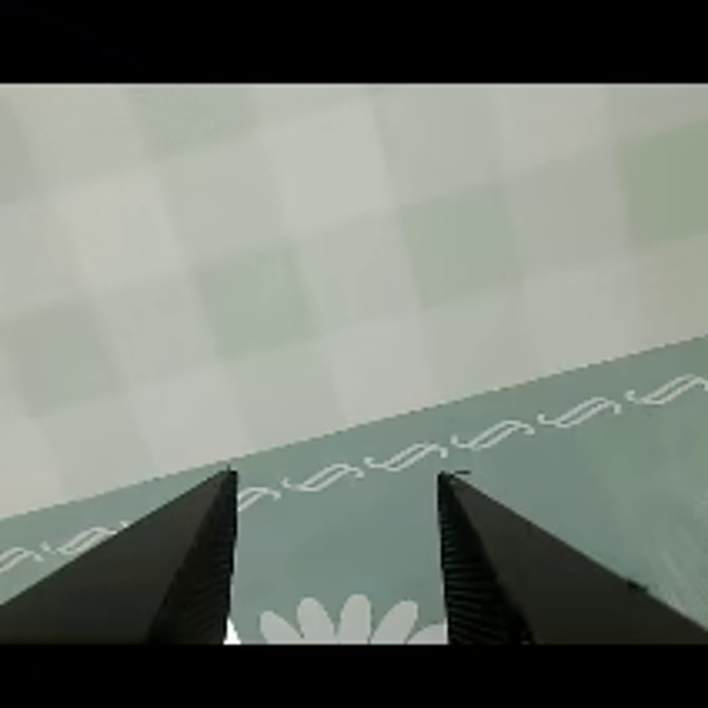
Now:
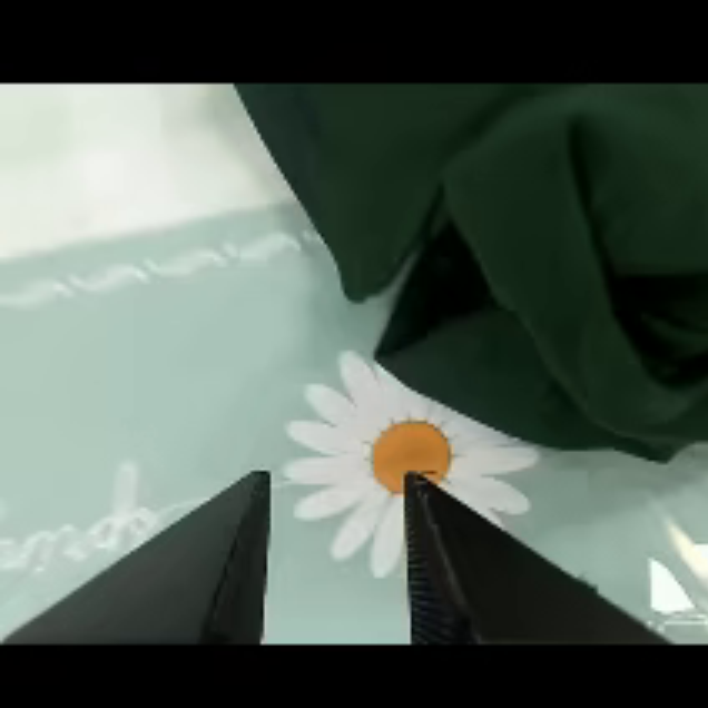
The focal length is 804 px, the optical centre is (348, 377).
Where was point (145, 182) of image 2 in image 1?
[35, 464]
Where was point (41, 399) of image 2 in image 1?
out of view
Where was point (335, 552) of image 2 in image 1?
out of view
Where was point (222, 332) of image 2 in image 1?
hidden
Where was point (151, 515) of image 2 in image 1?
out of view
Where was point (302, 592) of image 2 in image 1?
out of view
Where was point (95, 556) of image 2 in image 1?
out of view
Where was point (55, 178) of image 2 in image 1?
out of view
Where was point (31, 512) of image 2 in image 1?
out of view
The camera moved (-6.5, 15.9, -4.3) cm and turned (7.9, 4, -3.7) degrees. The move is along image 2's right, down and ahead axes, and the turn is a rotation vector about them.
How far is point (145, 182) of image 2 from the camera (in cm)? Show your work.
In image 1: (35, 464)
Lens distortion: small
Corrected for the turn = (35, 464) rotated by (-7.9, -4, 3.7) degrees = (-49, 559)
Shift in y = 559 - 182 = 377 px
Pixels from centre = 559 - 377 = 182 px
Depth = (focal length * move down - pixels from centre * move ahead) / shift = (804 * 15.9 - 182 * (-4.3)) / 377 = (12783.6 - (-782.6)) / 377 = 13566.2 / 377 = 36.0 cm
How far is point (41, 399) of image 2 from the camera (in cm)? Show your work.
In image 1: out of view, so can't triangulate
Estimated depth ~ 37.0 cm
